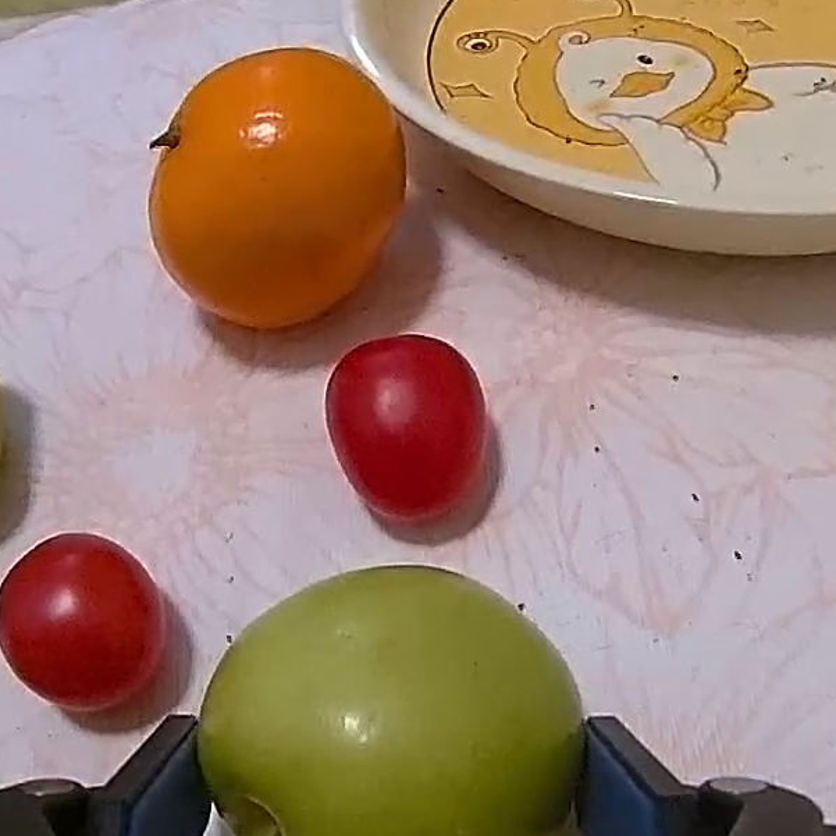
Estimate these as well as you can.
[request] If I tell someone to run a cable straight from the camera to one object, which needs more cable, the big orange near (278, 188) or the green apple?
[reply] the big orange
[request] Pulled directly away from the camera, would the big orange near (278, 188) lead the way ahead of the green apple?
[reply] yes
